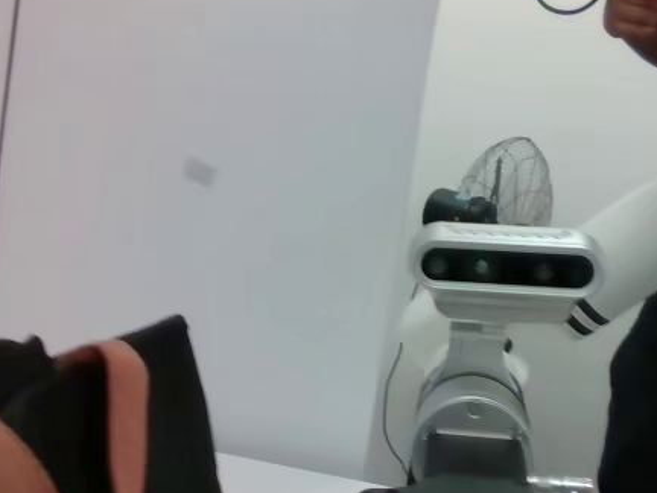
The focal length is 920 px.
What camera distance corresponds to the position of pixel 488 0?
254.7cm

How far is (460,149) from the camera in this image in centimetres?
256.9

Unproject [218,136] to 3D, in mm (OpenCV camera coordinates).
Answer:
(-104, -104, 881)

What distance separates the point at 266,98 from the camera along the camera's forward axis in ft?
2.866

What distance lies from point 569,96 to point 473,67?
10.59 inches

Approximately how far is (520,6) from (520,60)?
140mm

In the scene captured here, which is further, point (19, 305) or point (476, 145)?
point (476, 145)

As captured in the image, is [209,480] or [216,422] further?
[216,422]

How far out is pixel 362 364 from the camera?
0.867 meters

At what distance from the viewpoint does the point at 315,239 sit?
87.1cm

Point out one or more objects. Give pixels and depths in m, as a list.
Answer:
- fan (504,180): 2.553 m

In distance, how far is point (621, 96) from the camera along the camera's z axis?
2.506 m

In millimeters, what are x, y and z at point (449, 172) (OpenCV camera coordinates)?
(335, -204, 2574)

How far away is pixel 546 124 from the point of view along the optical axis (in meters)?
2.537

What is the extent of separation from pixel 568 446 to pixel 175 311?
1952mm

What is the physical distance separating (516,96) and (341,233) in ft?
5.889

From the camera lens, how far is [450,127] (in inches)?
101.15

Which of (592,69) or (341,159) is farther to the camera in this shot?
(592,69)
